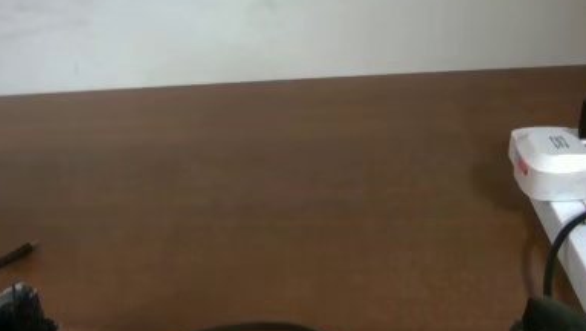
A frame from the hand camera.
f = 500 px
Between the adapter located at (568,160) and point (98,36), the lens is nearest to the adapter located at (568,160).
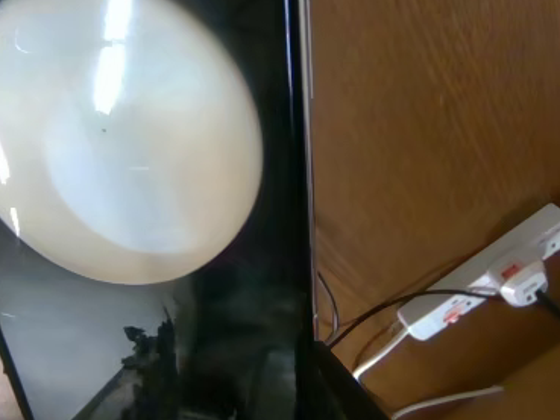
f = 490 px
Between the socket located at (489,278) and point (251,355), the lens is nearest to point (251,355).
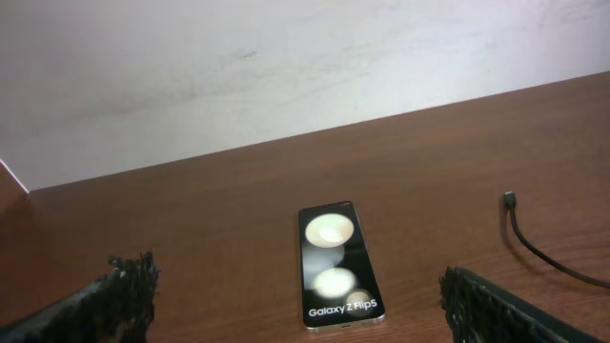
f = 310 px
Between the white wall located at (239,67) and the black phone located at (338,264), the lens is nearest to the black phone.
